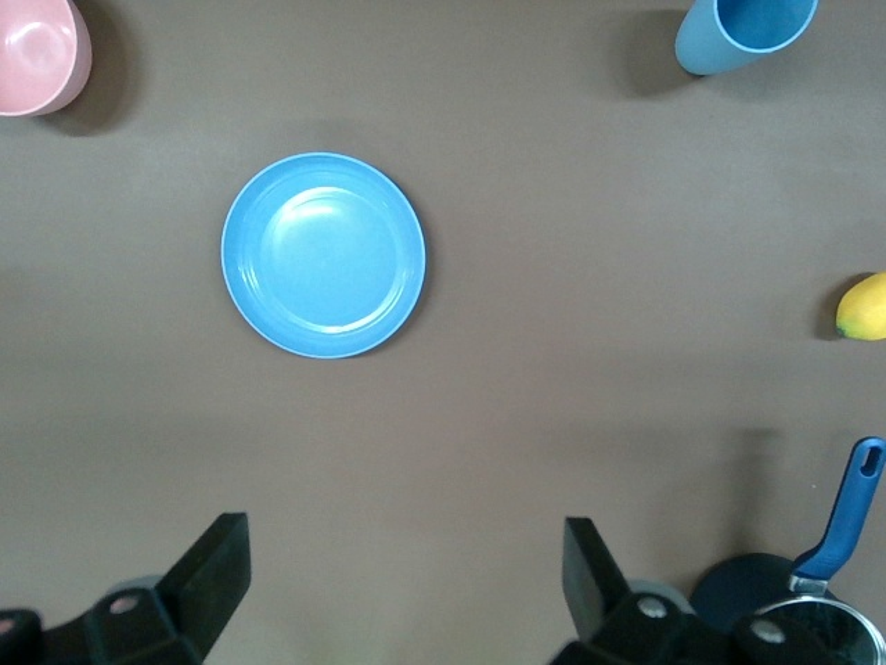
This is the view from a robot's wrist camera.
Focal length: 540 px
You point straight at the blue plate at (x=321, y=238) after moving 11.1 centimeters left and 11.2 centimeters up.
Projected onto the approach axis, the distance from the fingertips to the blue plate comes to 39.2 centimeters.
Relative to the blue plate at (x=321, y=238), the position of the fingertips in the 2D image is lower.
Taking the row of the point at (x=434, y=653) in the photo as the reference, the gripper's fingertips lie above it.
